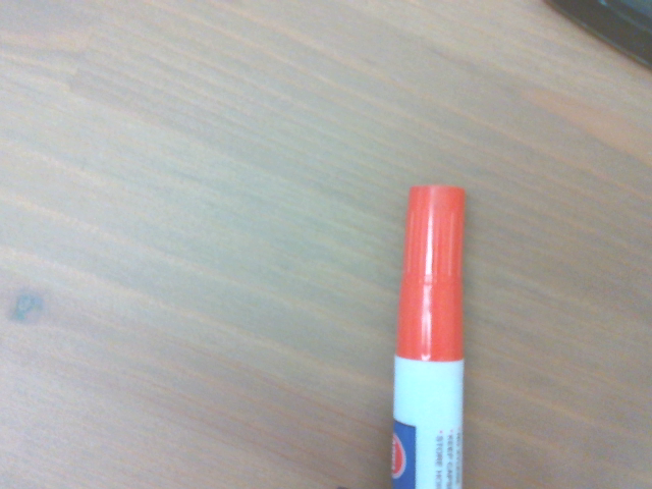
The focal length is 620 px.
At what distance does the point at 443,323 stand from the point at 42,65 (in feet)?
0.37

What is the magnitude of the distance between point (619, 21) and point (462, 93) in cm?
3.9

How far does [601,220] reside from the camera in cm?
15.3

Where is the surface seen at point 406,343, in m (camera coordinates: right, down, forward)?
(0.018, 0.022, 0.139)

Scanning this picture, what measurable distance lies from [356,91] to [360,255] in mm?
40

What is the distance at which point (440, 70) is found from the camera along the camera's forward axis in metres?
0.15

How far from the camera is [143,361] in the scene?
14.9cm

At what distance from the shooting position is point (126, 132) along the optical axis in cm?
14.9

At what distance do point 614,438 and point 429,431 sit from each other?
5.2cm

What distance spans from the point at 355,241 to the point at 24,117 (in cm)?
8.4

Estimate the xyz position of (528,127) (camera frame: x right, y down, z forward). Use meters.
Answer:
(0.050, -0.029, 0.152)

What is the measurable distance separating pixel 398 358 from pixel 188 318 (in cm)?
5.1

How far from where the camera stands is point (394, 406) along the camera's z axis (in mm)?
143

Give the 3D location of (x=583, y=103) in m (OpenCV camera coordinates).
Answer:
(0.063, -0.035, 0.152)

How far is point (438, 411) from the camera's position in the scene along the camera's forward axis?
5.34 inches

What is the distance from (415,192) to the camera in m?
0.14

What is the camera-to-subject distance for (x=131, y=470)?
0.489 ft

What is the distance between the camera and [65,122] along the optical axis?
14.9 centimetres
